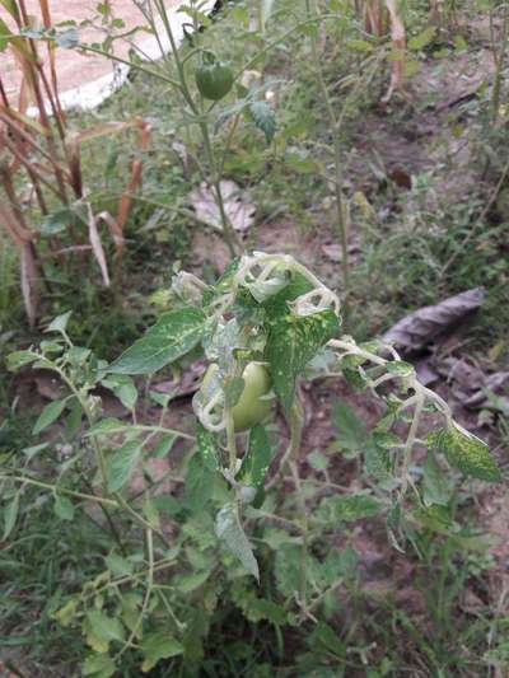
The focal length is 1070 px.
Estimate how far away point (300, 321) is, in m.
0.686
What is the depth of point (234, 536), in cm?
74.5
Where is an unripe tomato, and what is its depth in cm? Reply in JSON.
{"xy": [248, 394], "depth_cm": 73.0}
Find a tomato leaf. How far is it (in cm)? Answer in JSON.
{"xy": [295, 347], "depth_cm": 68.9}
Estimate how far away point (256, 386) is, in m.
0.731
